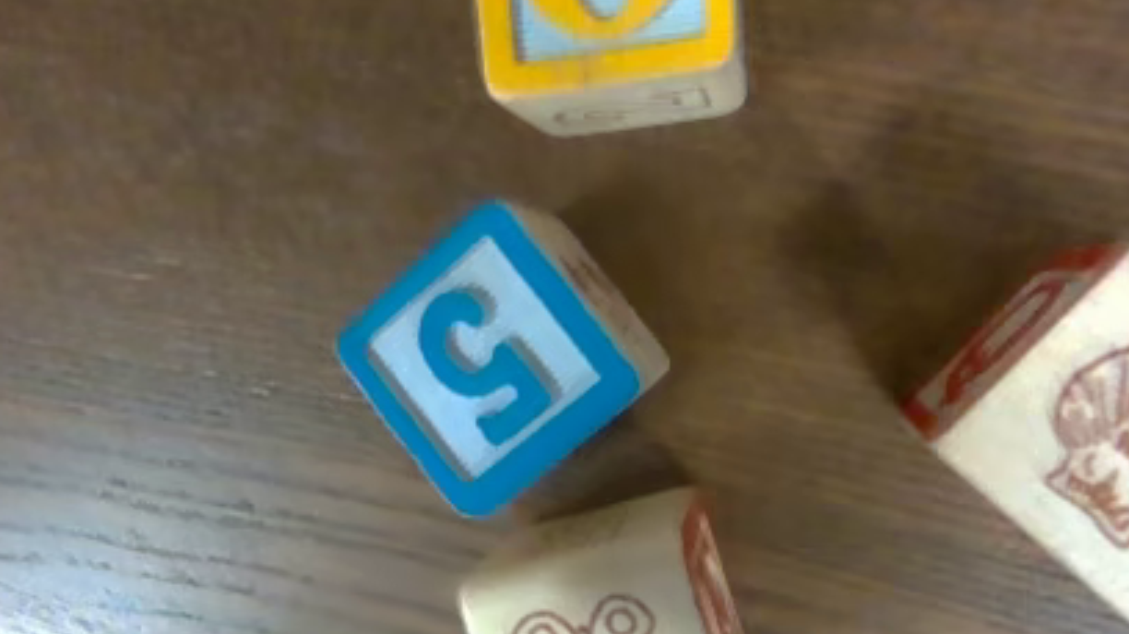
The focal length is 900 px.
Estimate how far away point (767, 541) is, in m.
0.136
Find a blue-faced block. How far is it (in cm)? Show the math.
Pixel: (499, 352)
Opposite edges: (422, 258), (572, 446)
Apparent size = √((572 − 422)² + (446 − 258)²) = 241 px
Actual size ≈ 3.0 cm
Depth = focal length × actual size ÷ apparent size = 900 × 3.0 ÷ 241 = 11.2 cm
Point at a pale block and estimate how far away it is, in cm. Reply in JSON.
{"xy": [1127, 422], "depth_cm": 9.6}
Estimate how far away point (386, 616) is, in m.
0.154
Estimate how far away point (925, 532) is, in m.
0.130
